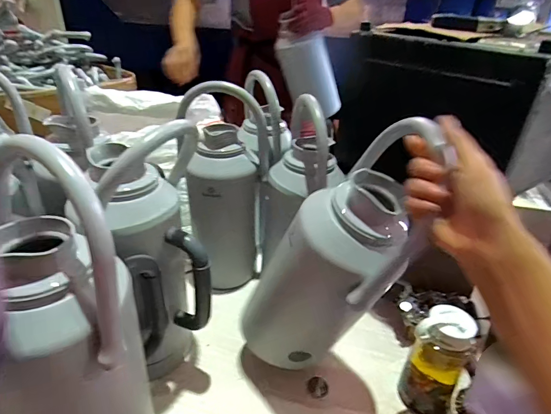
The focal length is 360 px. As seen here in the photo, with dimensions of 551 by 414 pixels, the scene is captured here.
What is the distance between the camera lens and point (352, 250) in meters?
0.436

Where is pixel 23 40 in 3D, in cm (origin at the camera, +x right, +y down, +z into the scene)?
(-70.1, -46.3, 101.4)

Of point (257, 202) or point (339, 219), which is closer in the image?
point (339, 219)

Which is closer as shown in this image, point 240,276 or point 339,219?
point 339,219

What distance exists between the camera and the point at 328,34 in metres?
1.267

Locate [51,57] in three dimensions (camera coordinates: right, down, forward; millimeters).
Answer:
(-723, -481, 1175)

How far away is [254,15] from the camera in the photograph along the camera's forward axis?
1254 millimetres

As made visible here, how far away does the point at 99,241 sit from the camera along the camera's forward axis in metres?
0.311

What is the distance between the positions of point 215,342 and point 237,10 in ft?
3.605

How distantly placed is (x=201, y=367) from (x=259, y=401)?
0.128 metres

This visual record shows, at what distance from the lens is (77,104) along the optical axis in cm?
54.8

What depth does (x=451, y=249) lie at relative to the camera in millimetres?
337

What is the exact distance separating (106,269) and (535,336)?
36.3 cm

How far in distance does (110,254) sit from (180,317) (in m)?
0.324

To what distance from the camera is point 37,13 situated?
1747 millimetres

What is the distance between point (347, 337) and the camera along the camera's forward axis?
75.5cm

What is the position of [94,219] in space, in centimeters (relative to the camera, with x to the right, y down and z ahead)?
(-15.2, 1.1, 30.6)

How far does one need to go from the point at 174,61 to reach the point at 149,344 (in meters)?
0.777

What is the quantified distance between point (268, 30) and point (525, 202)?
1.027 meters

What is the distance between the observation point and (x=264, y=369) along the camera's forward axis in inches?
26.94

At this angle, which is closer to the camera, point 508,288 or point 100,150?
point 508,288

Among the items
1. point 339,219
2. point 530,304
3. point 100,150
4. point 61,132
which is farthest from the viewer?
point 61,132

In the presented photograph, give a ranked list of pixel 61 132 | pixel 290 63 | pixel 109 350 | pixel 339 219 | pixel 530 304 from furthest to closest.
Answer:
pixel 290 63, pixel 61 132, pixel 339 219, pixel 109 350, pixel 530 304
